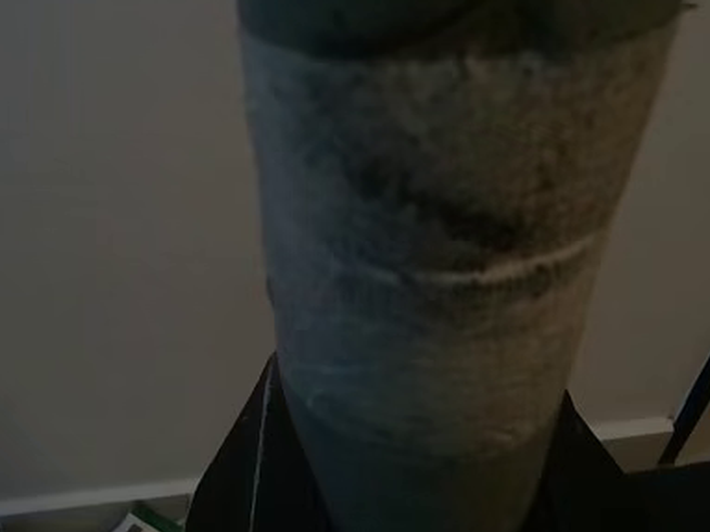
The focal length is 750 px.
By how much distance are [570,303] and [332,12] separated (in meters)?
0.032

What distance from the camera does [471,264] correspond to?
0.201 ft

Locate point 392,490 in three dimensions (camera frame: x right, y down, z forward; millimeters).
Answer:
(3, 19, 65)

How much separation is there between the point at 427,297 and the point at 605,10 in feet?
0.085

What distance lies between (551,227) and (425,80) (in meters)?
0.017

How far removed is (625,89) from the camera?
6.1cm

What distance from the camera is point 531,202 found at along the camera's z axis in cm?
6.1

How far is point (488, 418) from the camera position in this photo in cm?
6.3

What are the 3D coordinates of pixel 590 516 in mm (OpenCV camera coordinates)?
(21, 22, 70)

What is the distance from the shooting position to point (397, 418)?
62mm

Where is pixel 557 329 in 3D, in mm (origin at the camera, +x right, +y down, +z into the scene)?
(17, 5, 64)

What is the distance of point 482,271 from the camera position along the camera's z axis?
6.1 cm

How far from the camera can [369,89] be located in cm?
5.6

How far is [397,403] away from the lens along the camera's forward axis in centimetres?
6.1

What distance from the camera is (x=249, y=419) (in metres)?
0.080
